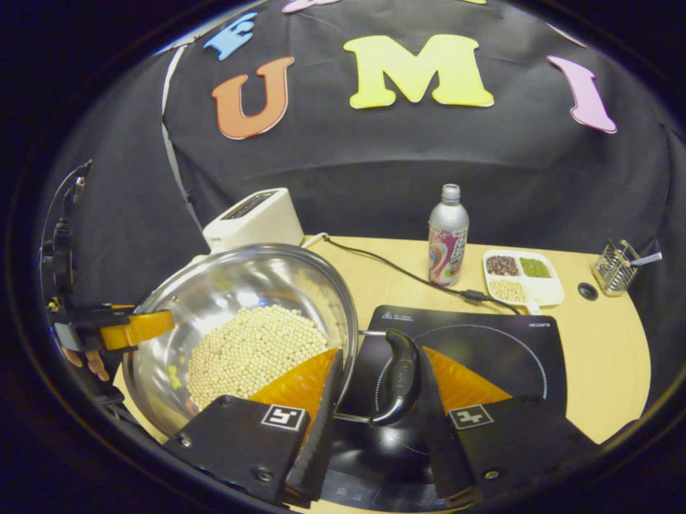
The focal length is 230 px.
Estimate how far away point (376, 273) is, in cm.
46.3
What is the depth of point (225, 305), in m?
0.234
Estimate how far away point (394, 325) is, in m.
0.294
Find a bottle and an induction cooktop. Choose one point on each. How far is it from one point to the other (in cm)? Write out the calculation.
Bottle: at (448, 245), depth ≈ 35.0 cm
Induction cooktop: at (488, 350), depth ≈ 23.5 cm
Gap in the image plane ≈ 15.3 cm
Depth gap = 35.0 − 23.5 = 11.5 cm
Distance = √(gap in the image plane² + depth gap²) = √(15.3² + 11.5²) = 19.1 cm
